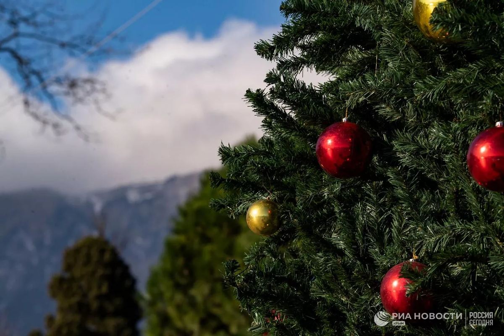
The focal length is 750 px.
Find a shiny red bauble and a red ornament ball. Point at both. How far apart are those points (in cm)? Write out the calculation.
Shiny red bauble: pixel (343, 149), depth ≈ 207.1 cm
Red ornament ball: pixel (399, 292), depth ≈ 194.1 cm
Gap in the image plane ≈ 39.3 cm
Depth gap = 207.1 - 194.1 = 13.0 cm
Distance = √(gap in the image plane² + depth gap²) = √(39.3² + 13.0²) = 41.4 cm
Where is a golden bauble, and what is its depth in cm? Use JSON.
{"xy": [263, 217], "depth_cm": 236.7}
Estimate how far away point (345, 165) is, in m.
2.09
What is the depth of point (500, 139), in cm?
177.4
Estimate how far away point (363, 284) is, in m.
2.14
